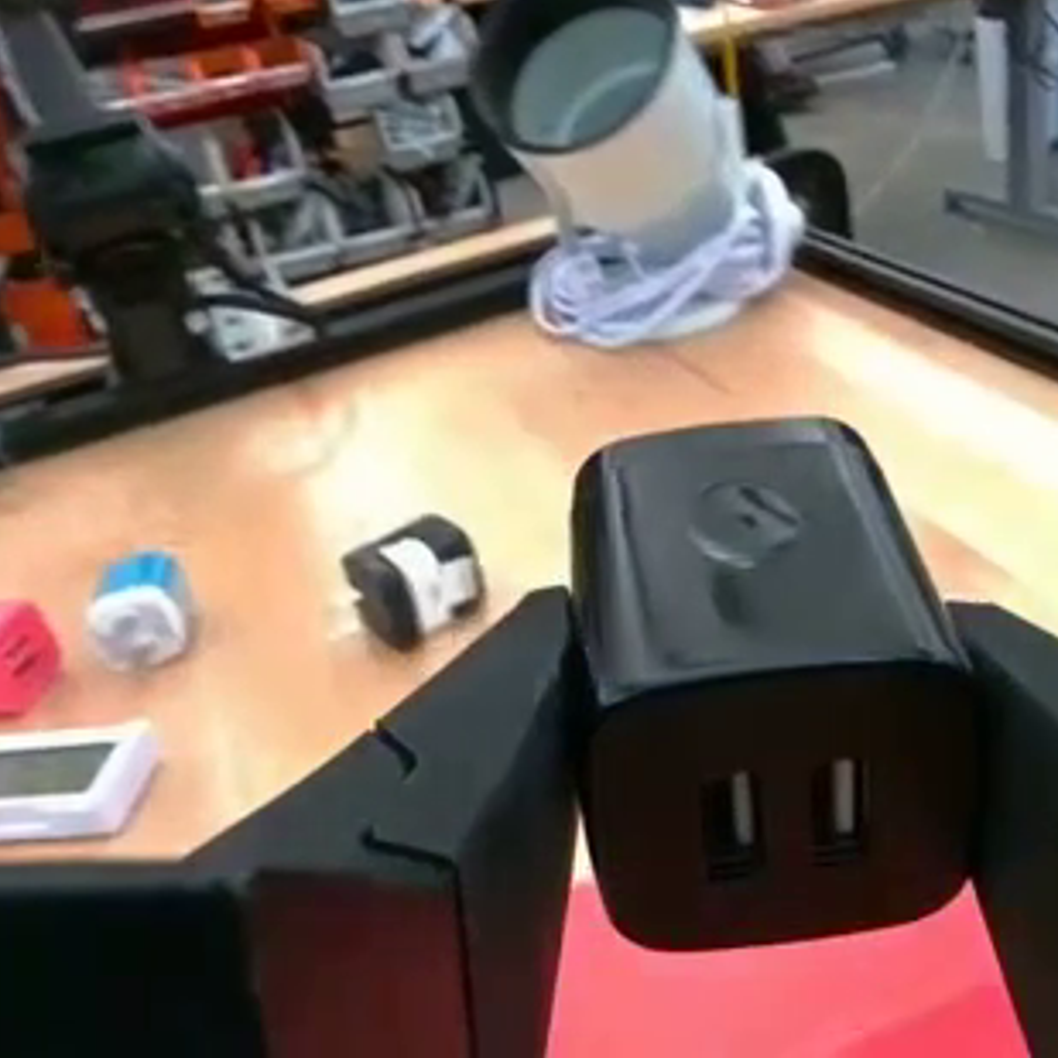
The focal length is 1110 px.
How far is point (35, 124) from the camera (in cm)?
56.6
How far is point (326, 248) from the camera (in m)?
2.13
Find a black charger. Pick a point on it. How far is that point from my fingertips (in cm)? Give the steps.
Where the fingertips would meet: at (755, 634), depth ≈ 10.9 cm
Black charger: at (768, 665), depth ≈ 8.4 cm
Ahead = object depth − fingertip depth = 8.4 − 10.9 = -2.5 cm
Right of the fingertips ≈ -0.1 cm
Down from the fingertips ≈ -0.2 cm
Total distance = √(ahead² + right² + down²) = √((-2.5)² + (-0.1)² + (-0.2)²) = 2.5 cm
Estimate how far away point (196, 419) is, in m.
0.61
